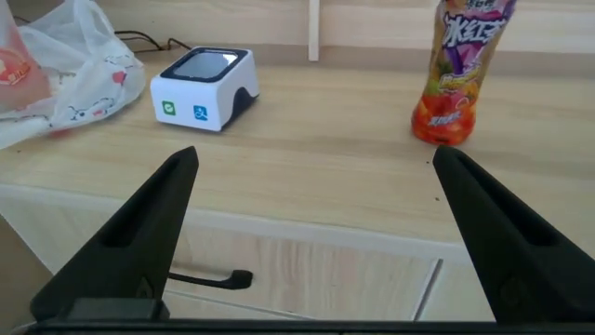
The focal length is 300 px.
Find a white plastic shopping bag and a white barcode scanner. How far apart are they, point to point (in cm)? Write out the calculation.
White plastic shopping bag: at (56, 75), depth: about 51.9 cm
White barcode scanner: at (205, 87), depth: about 33.5 cm
Offset in the image plane: about 32.2 cm
Depth offset = 51.9 - 33.5 = 18.4 cm
Total distance = sqrt(offset in the image plane^2 + depth offset^2) = sqrt(32.2^2 + 18.4^2) = 37.1 cm
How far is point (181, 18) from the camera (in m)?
0.659
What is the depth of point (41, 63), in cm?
51.5
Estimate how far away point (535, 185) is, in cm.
26.9
